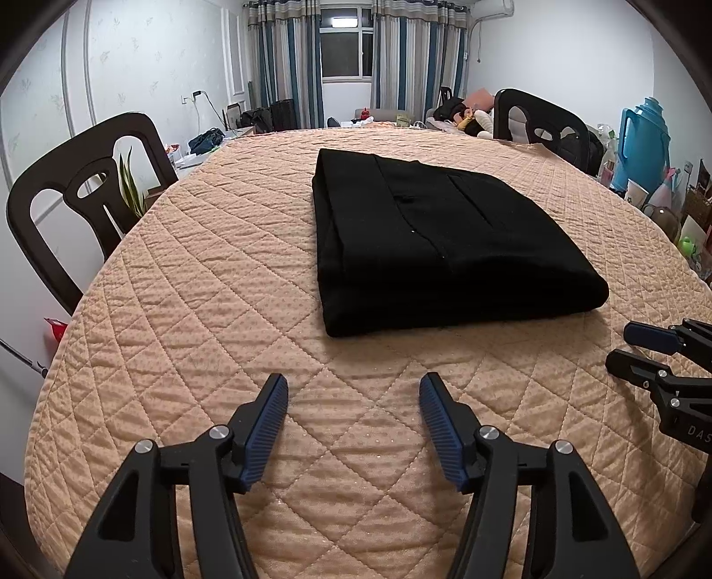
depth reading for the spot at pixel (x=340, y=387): 0.121 m
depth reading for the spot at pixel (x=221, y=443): 0.068 m
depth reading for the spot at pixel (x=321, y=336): 0.141 m
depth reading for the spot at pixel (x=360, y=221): 0.162 m
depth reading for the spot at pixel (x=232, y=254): 0.194 m
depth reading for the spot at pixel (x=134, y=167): 1.098 m
